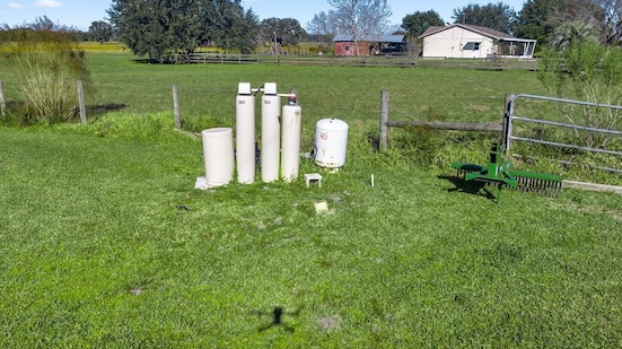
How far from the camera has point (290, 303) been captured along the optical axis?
12.3ft

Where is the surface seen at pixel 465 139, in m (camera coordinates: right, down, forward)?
(2.82, -0.64, 8.48)

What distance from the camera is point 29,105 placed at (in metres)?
11.5

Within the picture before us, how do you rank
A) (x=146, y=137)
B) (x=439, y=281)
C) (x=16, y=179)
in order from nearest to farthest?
1. (x=439, y=281)
2. (x=16, y=179)
3. (x=146, y=137)

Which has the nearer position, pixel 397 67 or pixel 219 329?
pixel 219 329

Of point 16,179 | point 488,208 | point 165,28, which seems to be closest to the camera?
point 488,208

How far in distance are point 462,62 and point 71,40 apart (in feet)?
98.1

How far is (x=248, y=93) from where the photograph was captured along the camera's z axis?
649cm

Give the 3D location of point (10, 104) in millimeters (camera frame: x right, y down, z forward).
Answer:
(-8439, -1969, 13094)

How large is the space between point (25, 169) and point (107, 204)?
2619 mm

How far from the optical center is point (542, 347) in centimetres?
324

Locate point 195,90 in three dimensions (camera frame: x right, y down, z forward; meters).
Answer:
(-4.69, -3.41, 18.96)

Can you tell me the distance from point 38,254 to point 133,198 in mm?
1740

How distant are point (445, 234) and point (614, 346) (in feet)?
6.60

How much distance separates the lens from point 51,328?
3417mm

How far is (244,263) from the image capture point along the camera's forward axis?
4369 millimetres

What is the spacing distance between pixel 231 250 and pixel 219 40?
43.7 metres

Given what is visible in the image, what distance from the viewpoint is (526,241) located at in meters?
4.89

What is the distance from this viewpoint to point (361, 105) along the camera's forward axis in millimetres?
15059

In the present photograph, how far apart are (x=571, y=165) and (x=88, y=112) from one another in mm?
11865

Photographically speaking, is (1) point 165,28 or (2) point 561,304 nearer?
(2) point 561,304

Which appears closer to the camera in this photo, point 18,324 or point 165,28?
point 18,324

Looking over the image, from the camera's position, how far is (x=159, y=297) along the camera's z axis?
3808mm
